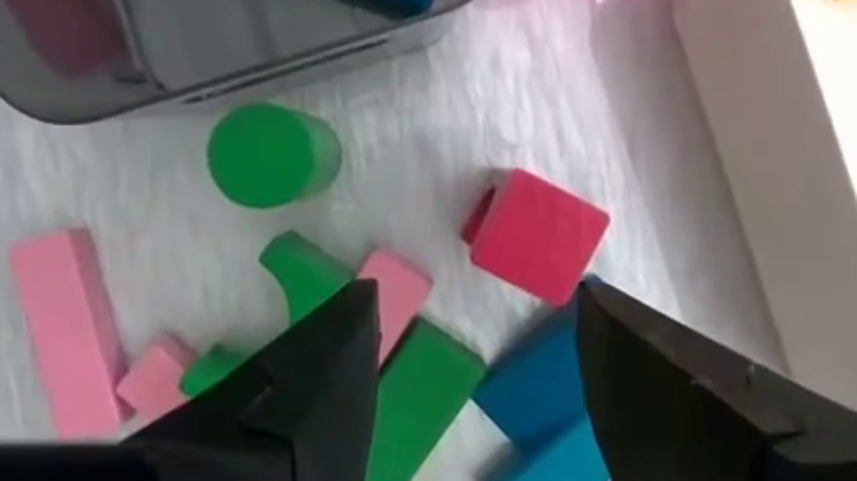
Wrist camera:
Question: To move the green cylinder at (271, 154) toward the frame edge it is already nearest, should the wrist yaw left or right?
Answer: Right.

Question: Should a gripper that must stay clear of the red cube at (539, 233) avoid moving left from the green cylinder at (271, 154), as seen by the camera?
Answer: No.

